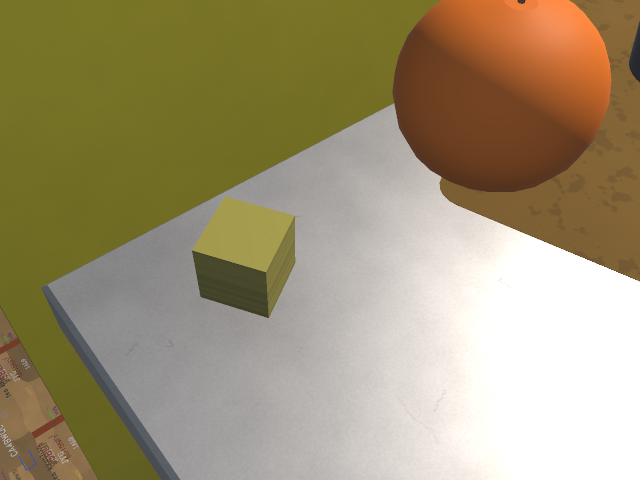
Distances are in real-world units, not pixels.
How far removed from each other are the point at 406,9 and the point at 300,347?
39.3 cm

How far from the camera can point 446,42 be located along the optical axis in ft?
0.765

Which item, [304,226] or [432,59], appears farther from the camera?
[304,226]

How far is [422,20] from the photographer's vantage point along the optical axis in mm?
250

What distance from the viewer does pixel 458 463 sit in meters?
0.204

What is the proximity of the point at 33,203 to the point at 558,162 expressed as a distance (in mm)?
321

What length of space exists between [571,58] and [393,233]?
86 mm

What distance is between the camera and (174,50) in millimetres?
428

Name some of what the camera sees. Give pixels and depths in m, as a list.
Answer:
- block [245, 256]: 0.220 m

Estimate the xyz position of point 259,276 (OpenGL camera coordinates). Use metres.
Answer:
(-0.019, -0.011, -0.219)

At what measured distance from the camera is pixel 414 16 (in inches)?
22.06

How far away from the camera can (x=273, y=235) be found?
226 millimetres

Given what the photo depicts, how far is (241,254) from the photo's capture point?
22.1cm

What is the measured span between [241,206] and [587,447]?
0.132 meters

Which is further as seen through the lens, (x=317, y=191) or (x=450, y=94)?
(x=317, y=191)

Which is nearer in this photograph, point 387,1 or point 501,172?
point 501,172

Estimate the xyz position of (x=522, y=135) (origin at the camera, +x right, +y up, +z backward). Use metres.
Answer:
(0.067, 0.034, -0.229)

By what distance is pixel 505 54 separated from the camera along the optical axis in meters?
0.224
